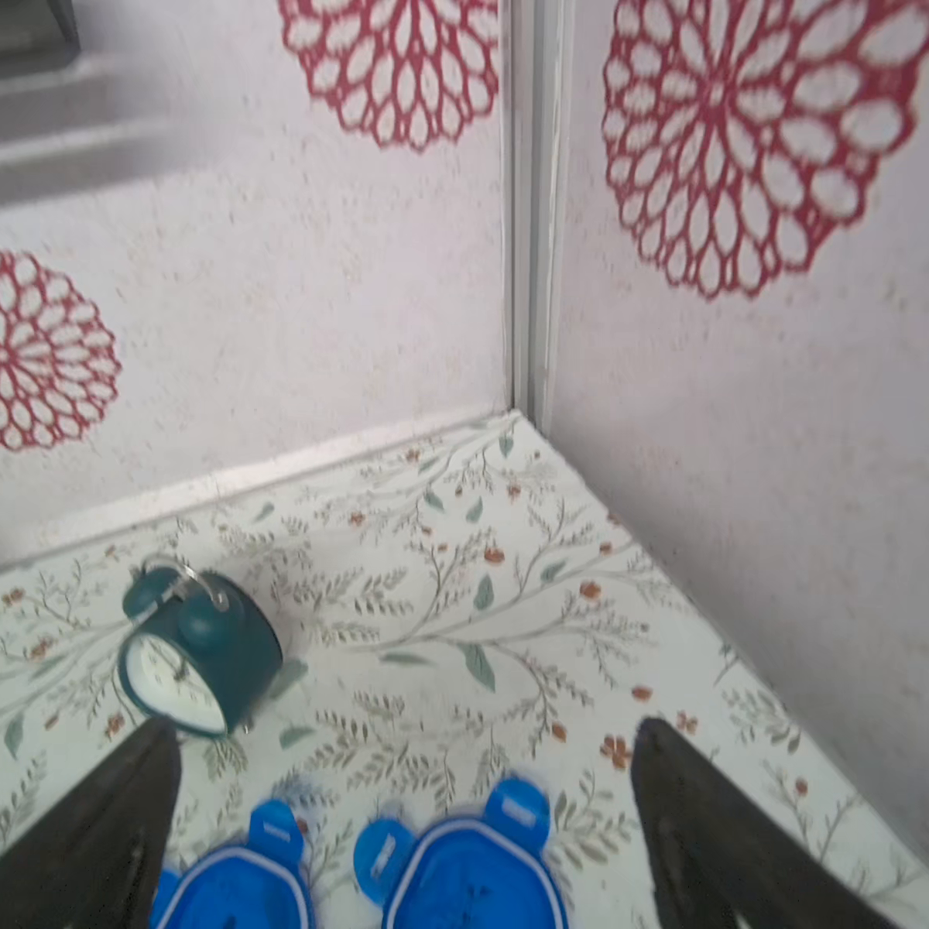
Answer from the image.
Prompt: What planar nudge makes the fingers point straight at the lids at (472,876)?
[A] 3.3 centimeters left, then 21.1 centimeters up [B] 3.3 centimeters right, then 21.1 centimeters up [C] 3.3 centimeters left, then 21.1 centimeters down [D] 3.3 centimeters right, then 21.1 centimeters down
Response: [D] 3.3 centimeters right, then 21.1 centimeters down

Prompt: How far are the tips of the gripper jaws from the teal alarm clock at (191,651)?
[A] 35.1 centimeters [B] 24.0 centimeters
Response: [B] 24.0 centimeters

Prompt: The lids at (472,876) — how far ahead of the fingertips along the approach axis?
[A] 15.0 centimeters [B] 8.5 centimeters
Response: [B] 8.5 centimeters

